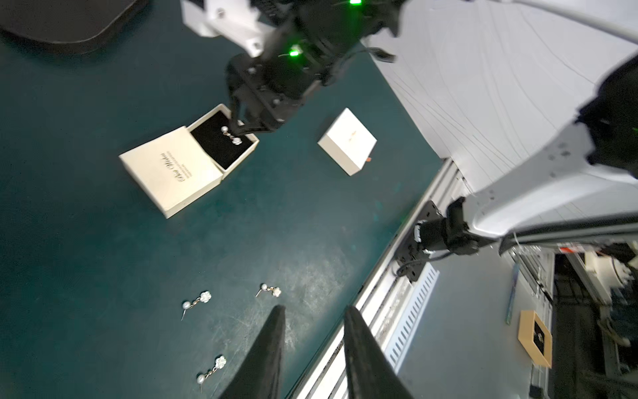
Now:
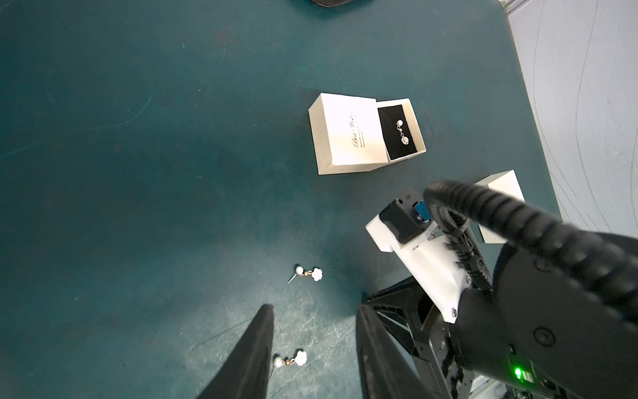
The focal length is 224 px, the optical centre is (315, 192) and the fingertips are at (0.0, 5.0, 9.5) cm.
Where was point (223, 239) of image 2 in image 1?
[95, 332]
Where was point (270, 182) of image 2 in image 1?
[119, 255]
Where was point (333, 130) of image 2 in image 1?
[150, 181]
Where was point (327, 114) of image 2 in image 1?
[136, 170]
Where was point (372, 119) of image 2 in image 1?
[190, 146]
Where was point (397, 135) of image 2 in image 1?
[227, 140]
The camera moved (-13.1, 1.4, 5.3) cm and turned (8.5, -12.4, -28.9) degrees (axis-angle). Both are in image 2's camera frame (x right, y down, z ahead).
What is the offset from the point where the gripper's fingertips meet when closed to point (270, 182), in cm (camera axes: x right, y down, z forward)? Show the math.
In image 1: (119, 255)
Lens distortion: small
Corrected for the turn = (119, 255) rotated by (-8.5, 12.4, 28.9) degrees = (176, 198)
Shift in x = 176 - 270 = -94 px
Pixels from centre = 176 - 315 = -139 px
Depth = (focal length · move right - pixels from centre · move ahead) / shift = (224 · (-13.1) - (-139) · 5.3) / (-94) = (-2934.4 - (-736.7)) / (-94) = -2197.7 / (-94) = 23.4 cm
Right of the camera = (x - centre x) · depth / focal length = (270 - 315) · 23.4 / 224 = -4.7 cm
Down from the camera = (y - centre y) · depth / focal length = (182 - 192) · 23.4 / 224 = -1.0 cm
From the fingertips = (right, down, depth) - fingertips = (-4.7, -1.0, 23.4) - (0.0, 5.0, 9.5) = (-4.7, -6.0, 13.9) cm
Between the fingers? no
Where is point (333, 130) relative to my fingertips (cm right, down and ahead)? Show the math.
In image 1: (150, 181)
Lens distortion: small
Corrected for the turn = (150, 181) rotated by (-8.5, 12.4, 28.9) degrees = (230, 155)
Shift in x = 230 - 333 = -103 px
Pixels from centre = 230 - 315 = -85 px
Depth = (focal length · move right - pixels from centre · move ahead) / shift = (224 · (-13.1) - (-85) · 5.3) / (-103) = (-2934.4 - (-450.5)) / (-103) = -2483.9 / (-103) = 24.1 cm
Right of the camera ≈ 1.9 cm
Down from the camera ≈ -6.3 cm
From the fingertips = (right, down, depth) - fingertips = (1.9, -6.3, 24.1) - (0.0, 5.0, 9.5) = (1.9, -11.3, 14.6) cm
Between the fingers? no
